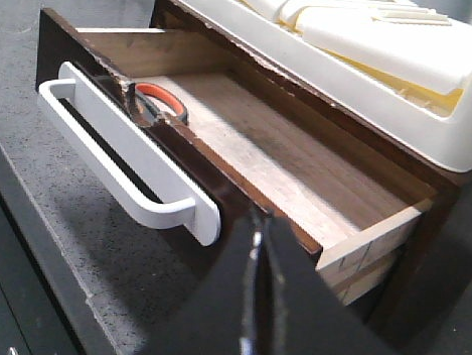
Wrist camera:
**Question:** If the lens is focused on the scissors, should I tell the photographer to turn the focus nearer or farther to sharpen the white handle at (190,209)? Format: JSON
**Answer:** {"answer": "nearer"}

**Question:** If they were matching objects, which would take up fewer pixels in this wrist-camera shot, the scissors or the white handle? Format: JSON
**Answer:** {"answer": "the scissors"}

